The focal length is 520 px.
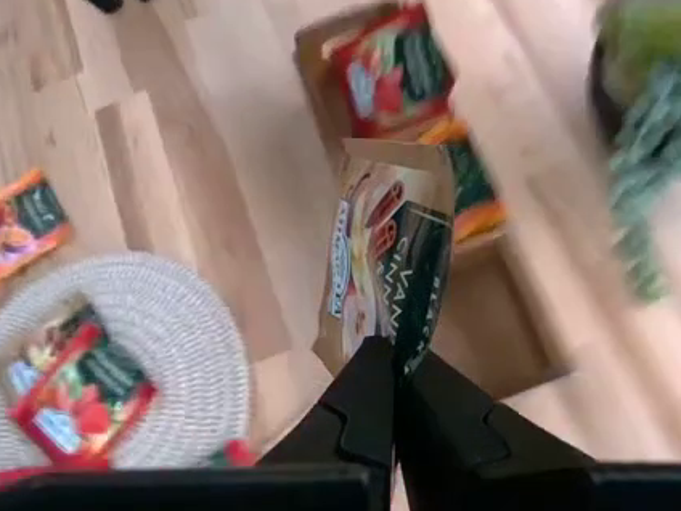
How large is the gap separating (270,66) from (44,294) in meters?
0.227

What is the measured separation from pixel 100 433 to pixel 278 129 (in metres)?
0.230

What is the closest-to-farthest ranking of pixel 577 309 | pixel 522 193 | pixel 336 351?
1. pixel 336 351
2. pixel 577 309
3. pixel 522 193

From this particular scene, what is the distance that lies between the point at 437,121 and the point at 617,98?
0.326 feet

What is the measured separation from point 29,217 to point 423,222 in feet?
1.195

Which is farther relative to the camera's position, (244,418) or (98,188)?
(98,188)

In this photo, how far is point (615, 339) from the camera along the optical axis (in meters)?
0.300

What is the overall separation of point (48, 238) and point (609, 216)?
377 mm

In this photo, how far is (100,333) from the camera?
1.082 feet

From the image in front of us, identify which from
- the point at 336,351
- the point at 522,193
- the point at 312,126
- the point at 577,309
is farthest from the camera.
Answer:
the point at 312,126

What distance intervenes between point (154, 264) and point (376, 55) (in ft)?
0.648

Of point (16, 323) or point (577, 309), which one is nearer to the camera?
point (577, 309)

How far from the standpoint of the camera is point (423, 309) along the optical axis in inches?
3.75

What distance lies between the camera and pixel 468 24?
0.382 m

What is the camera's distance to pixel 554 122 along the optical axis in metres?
0.348

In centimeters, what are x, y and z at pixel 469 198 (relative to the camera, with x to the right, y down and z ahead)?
(7.2, -3.1, 28.7)

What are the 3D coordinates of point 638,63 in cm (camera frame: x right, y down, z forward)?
(15.9, -10.2, 27.5)

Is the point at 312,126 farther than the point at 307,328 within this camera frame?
Yes

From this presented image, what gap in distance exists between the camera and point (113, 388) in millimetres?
315

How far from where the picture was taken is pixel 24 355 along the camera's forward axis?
0.332 meters

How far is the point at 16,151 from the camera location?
1.313ft

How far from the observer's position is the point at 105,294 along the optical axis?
0.345 meters

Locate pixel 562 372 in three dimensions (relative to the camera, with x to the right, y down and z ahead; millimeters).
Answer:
(130, 68, 299)
